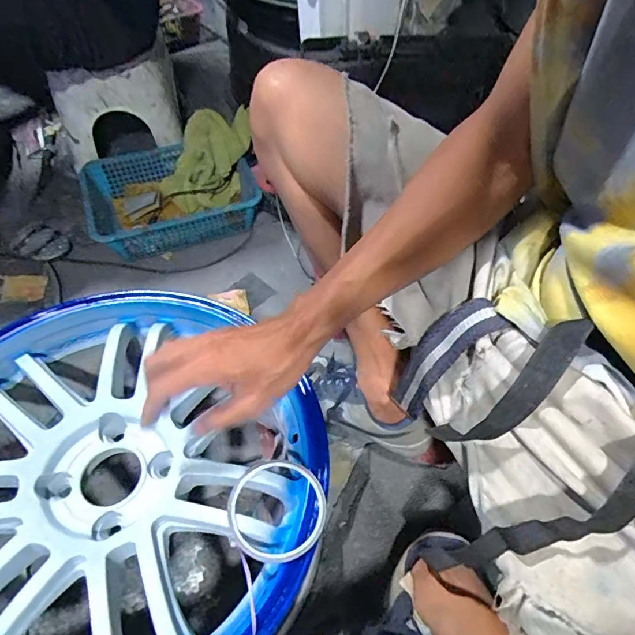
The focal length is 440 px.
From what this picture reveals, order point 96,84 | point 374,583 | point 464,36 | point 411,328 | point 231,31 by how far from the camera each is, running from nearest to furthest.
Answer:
point 411,328 < point 374,583 < point 464,36 < point 96,84 < point 231,31

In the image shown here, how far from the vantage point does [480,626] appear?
1.292 ft

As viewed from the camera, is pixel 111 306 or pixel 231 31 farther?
pixel 231 31

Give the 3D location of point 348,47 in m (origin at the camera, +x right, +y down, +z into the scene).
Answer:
(0.044, -0.376, 0.634)

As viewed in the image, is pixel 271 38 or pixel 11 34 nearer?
pixel 11 34

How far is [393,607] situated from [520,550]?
0.205 meters

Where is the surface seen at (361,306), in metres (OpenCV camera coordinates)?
(0.038, -0.009, 0.384)

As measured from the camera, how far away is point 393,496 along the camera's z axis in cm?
59.4

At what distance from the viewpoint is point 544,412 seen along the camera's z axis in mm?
307

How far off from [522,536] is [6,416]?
0.492 meters

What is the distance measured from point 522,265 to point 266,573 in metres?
0.361

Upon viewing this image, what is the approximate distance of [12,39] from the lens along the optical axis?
588mm

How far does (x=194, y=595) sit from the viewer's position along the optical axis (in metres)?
0.522

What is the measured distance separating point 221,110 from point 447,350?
108.4 centimetres

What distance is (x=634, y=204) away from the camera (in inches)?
10.76

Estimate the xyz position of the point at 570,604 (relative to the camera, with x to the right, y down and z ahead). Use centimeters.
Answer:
(16.8, 19.0, 28.0)

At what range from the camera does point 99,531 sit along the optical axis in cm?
42.1

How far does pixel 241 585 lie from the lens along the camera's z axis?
53.4cm

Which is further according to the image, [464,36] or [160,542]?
[464,36]

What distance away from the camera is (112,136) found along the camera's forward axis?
899 mm

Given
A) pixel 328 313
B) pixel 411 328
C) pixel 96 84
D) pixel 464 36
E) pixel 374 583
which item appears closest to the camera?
pixel 328 313

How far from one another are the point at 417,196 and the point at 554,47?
14.1cm

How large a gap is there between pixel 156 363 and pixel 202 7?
1192 mm
